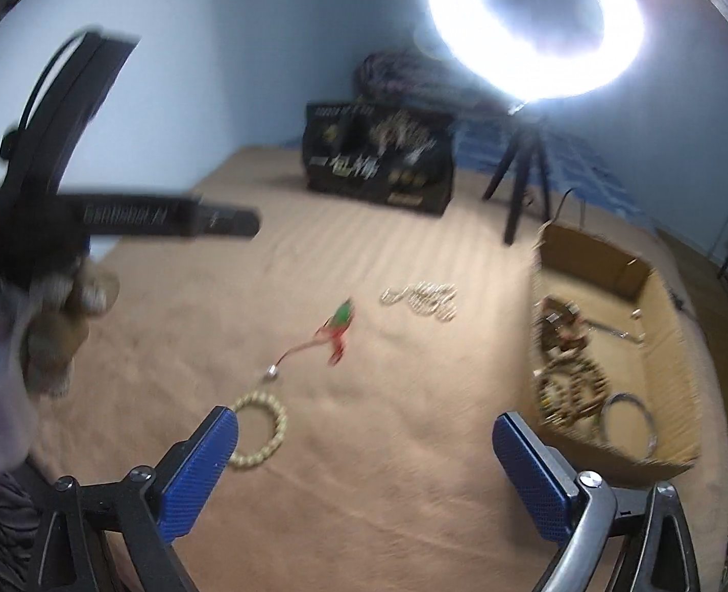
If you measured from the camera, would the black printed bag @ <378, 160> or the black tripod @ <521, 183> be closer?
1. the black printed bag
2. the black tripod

2

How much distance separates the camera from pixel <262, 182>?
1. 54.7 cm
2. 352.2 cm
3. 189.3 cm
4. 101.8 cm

1

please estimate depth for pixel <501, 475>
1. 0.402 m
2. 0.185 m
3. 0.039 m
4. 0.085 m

2

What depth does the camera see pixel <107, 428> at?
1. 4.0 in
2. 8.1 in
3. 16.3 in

2

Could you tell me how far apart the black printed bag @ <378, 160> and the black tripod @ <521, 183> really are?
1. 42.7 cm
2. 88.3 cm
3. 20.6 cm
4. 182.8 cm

3

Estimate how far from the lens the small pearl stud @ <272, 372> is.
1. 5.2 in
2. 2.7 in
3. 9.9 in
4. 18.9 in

3

